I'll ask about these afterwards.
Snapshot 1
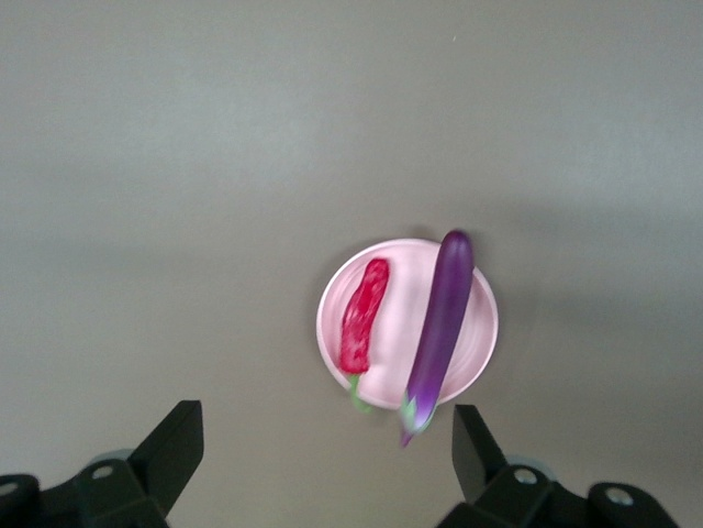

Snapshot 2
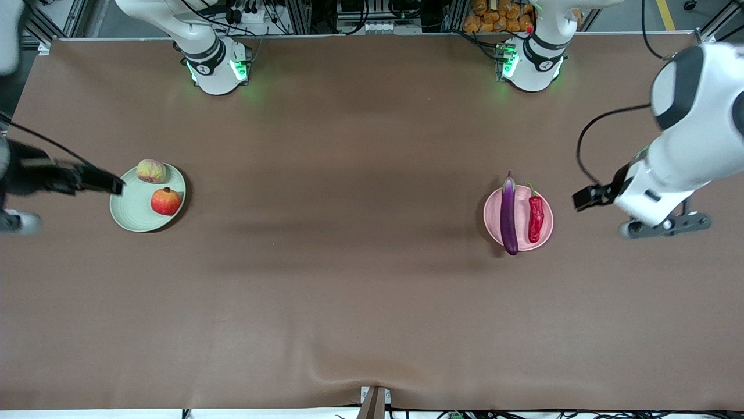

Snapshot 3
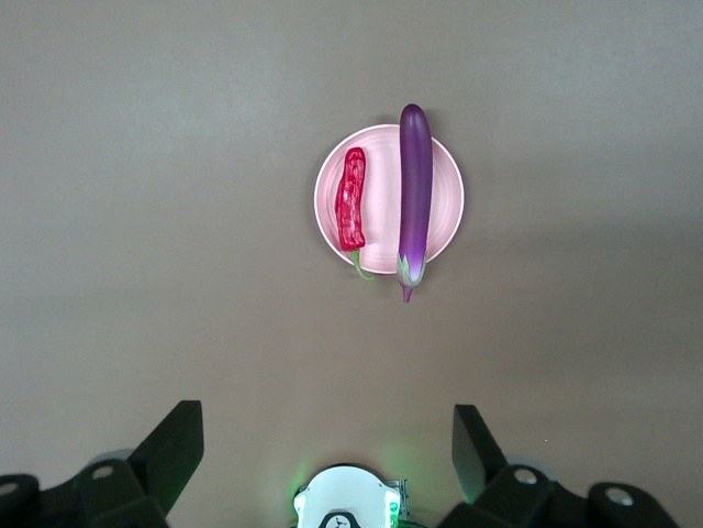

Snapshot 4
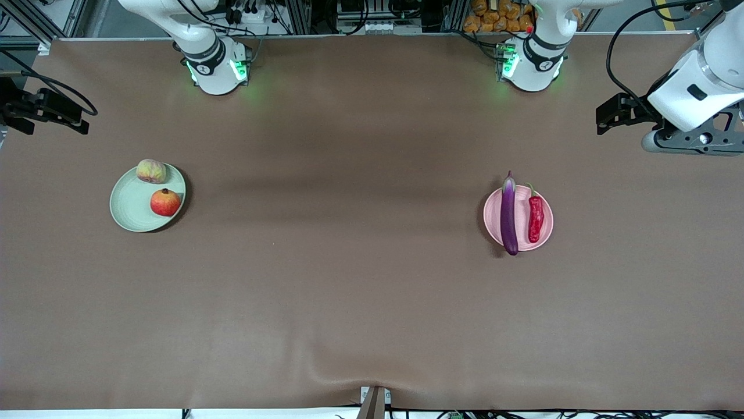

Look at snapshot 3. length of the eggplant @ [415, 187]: 0.226 m
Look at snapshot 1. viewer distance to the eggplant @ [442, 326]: 0.431 m
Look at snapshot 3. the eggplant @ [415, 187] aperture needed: 0.037 m
